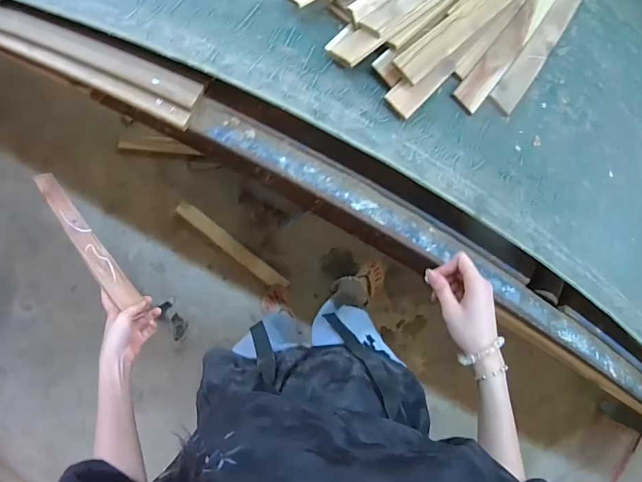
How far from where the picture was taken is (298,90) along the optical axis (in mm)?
556

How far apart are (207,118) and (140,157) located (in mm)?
817

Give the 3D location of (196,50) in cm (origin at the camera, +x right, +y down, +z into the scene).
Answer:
(-16.3, -26.7, 53.4)

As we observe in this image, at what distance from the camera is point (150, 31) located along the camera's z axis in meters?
0.526

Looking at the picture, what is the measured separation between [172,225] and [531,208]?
103.7 centimetres

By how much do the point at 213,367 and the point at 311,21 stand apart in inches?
20.31

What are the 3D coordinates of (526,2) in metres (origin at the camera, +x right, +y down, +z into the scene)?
(0.406, -0.408, 0.623)

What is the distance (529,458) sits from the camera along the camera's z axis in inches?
53.32

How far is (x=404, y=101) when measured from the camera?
570 millimetres

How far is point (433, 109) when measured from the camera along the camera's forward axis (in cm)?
60.1

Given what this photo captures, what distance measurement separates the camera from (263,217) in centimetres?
131.4

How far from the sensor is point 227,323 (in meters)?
1.281

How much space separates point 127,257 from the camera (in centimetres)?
125.2

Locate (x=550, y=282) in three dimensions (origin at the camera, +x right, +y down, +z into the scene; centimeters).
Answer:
(38.9, 7.1, 63.4)

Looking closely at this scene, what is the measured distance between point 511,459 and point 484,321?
14.9 cm

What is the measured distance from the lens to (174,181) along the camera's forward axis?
127.2cm
